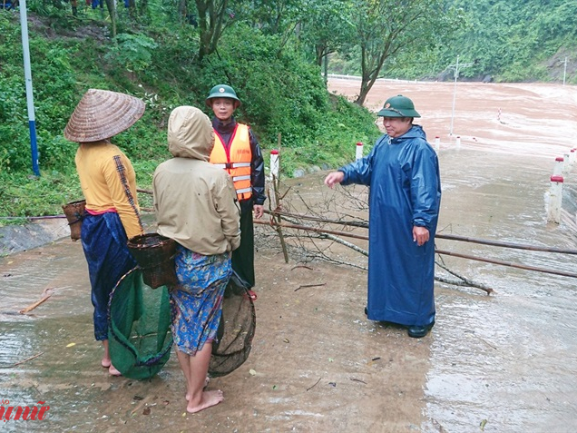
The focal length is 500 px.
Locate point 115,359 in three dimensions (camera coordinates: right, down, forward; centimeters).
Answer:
(-104, 87, 298)

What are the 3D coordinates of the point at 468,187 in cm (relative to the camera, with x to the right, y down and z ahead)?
(416, -67, 1152)

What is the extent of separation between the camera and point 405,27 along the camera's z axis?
20501 millimetres

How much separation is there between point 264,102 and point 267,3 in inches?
100

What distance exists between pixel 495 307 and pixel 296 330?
1890 millimetres

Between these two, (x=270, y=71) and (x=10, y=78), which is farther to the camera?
(x=270, y=71)

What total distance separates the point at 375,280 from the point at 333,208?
4917 millimetres

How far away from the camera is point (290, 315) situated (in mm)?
4153

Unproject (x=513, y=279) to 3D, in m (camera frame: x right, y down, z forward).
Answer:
(2.39, 0.67, 5.32)

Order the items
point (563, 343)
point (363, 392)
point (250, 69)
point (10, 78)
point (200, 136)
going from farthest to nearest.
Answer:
1. point (250, 69)
2. point (10, 78)
3. point (563, 343)
4. point (363, 392)
5. point (200, 136)

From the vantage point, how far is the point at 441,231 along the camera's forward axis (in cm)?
730

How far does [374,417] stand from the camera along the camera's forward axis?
9.37 ft

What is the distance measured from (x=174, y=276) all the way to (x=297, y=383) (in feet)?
3.77

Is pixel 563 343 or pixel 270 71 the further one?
pixel 270 71

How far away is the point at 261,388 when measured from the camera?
122 inches

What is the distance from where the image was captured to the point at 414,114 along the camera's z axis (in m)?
3.54

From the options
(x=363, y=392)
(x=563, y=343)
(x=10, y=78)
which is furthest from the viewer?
(x=10, y=78)

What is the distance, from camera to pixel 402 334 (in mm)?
3873

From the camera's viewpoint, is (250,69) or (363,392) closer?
(363,392)

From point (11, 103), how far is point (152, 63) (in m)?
5.25

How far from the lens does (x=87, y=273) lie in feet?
16.3

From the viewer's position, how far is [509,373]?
3.35 metres

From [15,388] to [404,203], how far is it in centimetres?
283
